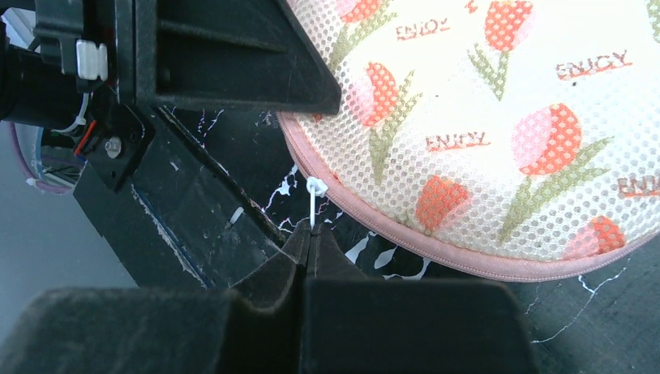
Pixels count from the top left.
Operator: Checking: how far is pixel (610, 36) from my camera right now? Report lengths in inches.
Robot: 4.9 in.
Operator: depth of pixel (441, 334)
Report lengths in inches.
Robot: 1.2 in.
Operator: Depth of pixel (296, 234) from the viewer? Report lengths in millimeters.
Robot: 125 mm.
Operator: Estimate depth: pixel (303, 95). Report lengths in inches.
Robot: 5.7 in.
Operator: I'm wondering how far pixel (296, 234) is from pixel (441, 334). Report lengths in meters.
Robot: 0.098 m.
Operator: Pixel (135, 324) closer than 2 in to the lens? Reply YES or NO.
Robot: YES.
